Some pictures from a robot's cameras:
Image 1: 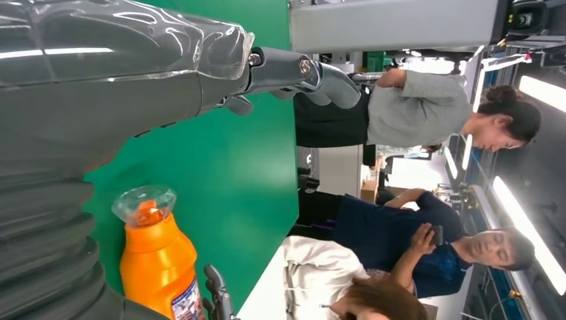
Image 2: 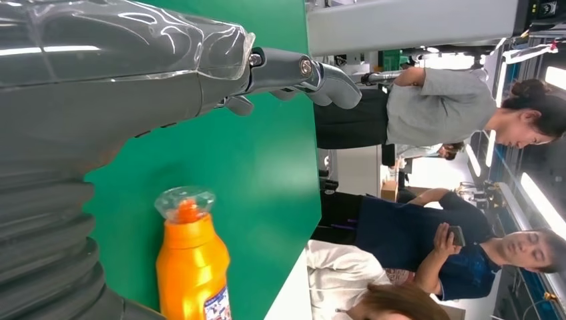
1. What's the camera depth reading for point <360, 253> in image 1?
~53.3 inches
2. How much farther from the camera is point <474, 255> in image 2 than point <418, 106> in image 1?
6.5 inches
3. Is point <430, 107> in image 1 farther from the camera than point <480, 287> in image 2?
no
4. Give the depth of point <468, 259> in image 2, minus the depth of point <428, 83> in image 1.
8.1 inches
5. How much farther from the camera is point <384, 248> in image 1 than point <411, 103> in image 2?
9.6 inches
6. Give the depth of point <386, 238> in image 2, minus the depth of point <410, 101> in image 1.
10.7 inches
